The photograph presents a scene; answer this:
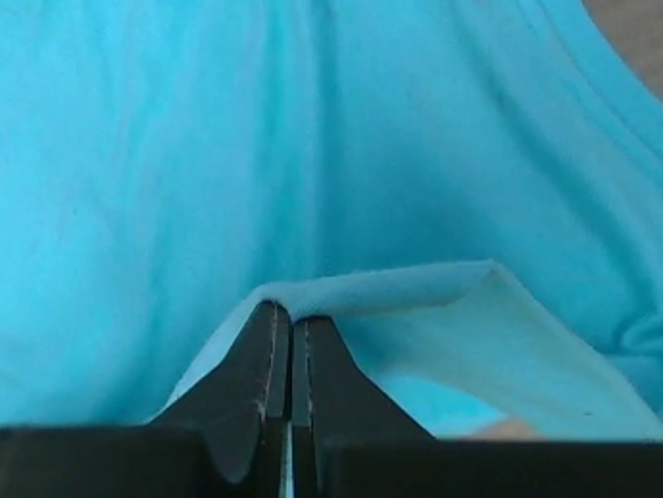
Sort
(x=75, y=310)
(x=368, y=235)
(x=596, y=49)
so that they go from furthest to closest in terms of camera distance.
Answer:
(x=75, y=310), (x=368, y=235), (x=596, y=49)

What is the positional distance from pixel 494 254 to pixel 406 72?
3.19 inches

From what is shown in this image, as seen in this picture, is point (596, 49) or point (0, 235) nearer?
point (596, 49)

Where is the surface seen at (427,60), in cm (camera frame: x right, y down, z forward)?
(3.8, -7.5, 30.0)

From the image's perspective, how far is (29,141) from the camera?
0.365 m

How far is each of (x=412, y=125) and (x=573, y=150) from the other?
0.206 feet

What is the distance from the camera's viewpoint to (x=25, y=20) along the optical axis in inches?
14.17

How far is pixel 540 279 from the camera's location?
0.292 m

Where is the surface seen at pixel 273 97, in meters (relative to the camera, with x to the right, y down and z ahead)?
(-0.025, -0.065, 0.322)

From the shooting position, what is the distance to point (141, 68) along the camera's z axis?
0.341 metres

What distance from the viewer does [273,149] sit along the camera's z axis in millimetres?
323

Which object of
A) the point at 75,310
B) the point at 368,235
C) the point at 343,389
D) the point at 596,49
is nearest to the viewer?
the point at 343,389

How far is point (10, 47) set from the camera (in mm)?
364

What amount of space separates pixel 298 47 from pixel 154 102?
0.242 ft

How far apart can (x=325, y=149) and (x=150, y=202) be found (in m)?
0.089

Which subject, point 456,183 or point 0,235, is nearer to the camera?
point 456,183

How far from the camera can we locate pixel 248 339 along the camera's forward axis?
0.122 metres

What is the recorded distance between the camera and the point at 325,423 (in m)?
0.087

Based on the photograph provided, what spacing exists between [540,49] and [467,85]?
30 mm

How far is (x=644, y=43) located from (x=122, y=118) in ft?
0.734

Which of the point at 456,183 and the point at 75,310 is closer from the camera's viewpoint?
the point at 456,183

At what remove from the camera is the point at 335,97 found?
1.027 ft

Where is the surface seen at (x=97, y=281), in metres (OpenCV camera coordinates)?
(-0.113, 0.016, 0.358)
